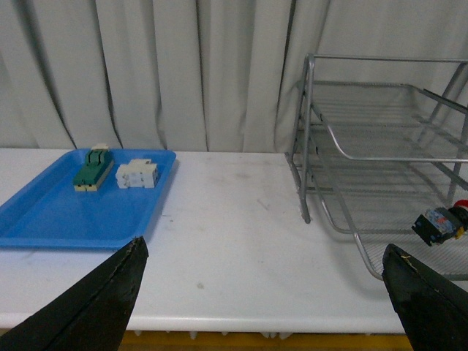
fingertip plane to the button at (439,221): 18.0 centimeters.
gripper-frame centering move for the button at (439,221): Right by 22.2 centimeters; down by 13.3 centimeters.
